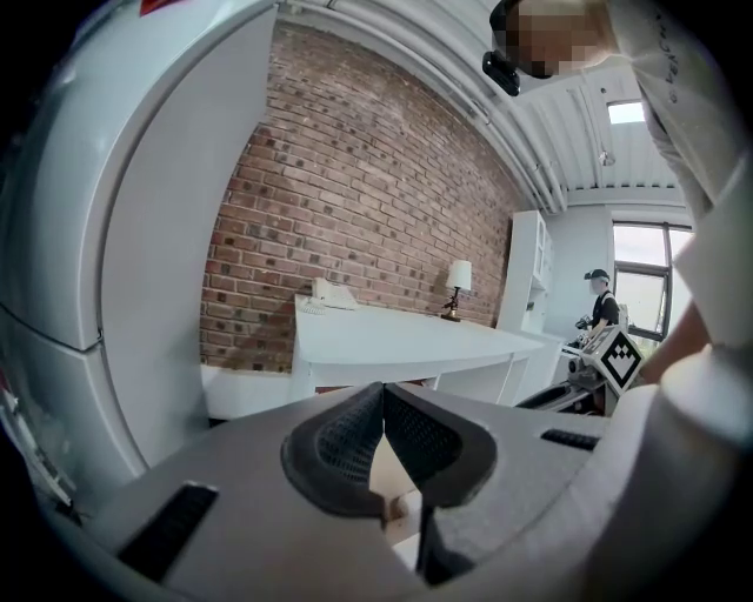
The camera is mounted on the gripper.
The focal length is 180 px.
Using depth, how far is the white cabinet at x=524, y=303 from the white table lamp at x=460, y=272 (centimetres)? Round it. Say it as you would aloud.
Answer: Eighty-seven centimetres
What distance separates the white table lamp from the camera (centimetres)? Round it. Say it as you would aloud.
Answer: One hundred one centimetres
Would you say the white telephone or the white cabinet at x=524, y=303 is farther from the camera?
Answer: The white cabinet
